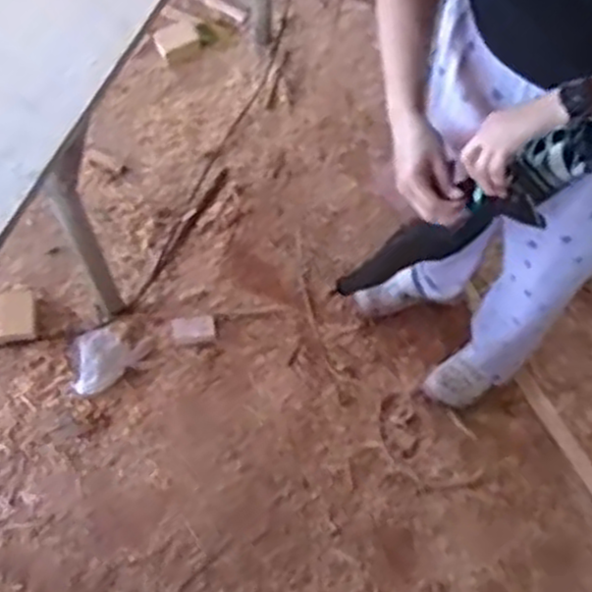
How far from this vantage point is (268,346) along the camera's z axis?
169.1 cm

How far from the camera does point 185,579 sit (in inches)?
58.09

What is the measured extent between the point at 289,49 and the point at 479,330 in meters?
0.883

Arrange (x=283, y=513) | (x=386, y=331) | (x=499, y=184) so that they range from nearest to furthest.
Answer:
(x=499, y=184), (x=283, y=513), (x=386, y=331)

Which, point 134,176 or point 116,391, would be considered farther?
point 134,176

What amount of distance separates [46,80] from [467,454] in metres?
1.121

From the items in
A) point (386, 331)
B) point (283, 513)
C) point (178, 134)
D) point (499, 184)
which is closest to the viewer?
point (499, 184)

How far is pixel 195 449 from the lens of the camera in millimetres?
1582

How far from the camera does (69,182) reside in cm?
120.5

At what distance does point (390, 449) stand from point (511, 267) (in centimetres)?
49.6

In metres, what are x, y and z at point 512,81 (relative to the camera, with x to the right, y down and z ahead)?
(0.252, -0.249, 0.924)

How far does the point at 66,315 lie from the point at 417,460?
0.816 m

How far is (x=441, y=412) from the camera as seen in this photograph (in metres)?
1.639

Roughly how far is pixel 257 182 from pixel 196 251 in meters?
0.235

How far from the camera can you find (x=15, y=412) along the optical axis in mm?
1593

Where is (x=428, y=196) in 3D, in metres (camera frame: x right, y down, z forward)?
(0.147, -0.110, 0.870)

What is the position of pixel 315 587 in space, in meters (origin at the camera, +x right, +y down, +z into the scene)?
(0.038, 0.567, 1.491)

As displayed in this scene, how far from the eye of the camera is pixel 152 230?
178.0 centimetres

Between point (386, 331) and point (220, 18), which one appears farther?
point (220, 18)

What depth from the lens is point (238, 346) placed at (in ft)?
5.509

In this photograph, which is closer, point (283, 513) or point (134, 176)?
point (283, 513)

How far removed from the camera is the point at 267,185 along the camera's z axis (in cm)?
185.7

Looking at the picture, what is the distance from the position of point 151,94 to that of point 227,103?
7.96 inches
